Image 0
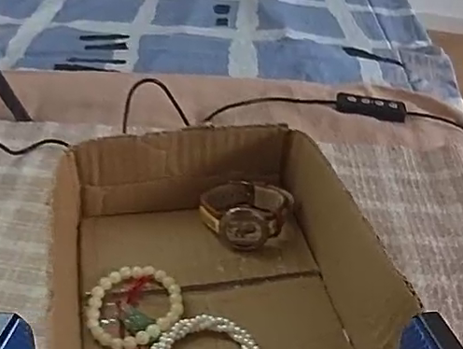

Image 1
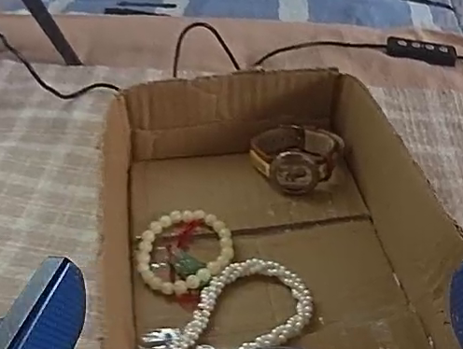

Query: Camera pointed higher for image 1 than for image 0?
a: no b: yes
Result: a
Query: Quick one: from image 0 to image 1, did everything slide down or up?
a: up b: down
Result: a
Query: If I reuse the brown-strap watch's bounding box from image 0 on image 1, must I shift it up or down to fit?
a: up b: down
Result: a
